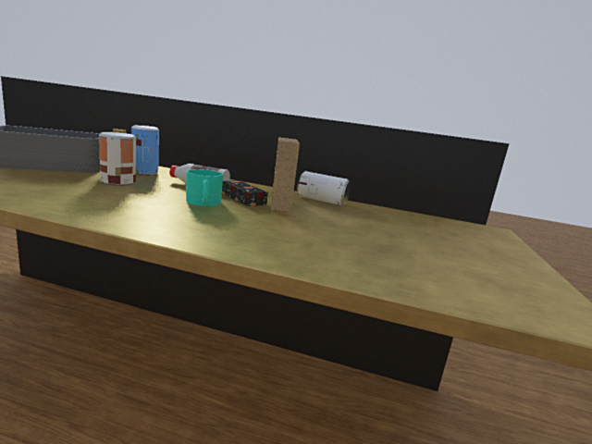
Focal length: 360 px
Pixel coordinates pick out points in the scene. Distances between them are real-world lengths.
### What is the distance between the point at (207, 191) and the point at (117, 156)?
~252 mm

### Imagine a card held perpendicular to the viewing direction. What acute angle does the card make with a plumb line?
~16°

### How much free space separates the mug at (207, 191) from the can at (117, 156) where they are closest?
~154 mm

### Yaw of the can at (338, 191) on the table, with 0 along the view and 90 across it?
~69°

